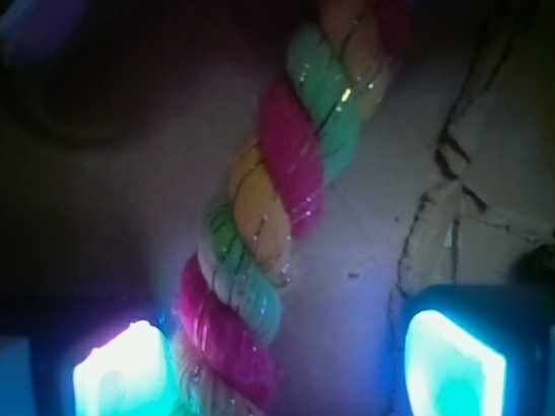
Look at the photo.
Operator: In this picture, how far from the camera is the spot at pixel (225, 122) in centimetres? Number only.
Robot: 8.4
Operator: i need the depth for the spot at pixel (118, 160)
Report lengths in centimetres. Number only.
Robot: 8.3
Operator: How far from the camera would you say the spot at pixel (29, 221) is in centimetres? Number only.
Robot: 8.1
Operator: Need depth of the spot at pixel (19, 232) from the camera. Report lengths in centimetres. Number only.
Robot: 8.1
